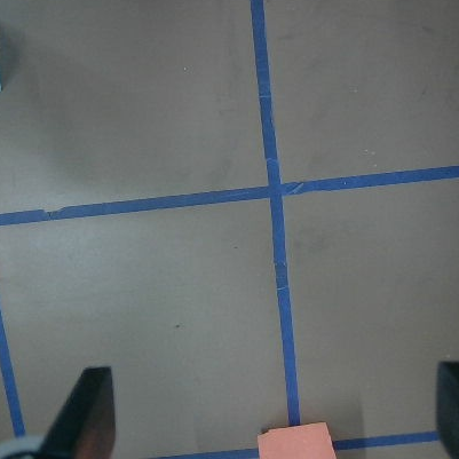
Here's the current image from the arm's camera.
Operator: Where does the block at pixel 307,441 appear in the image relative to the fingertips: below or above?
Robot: below
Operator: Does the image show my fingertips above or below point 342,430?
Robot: above
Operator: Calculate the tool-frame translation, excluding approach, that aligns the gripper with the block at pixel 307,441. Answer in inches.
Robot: right: 2.0 in, down: 7.5 in
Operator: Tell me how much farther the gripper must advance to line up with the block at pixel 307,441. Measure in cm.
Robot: 27.1 cm
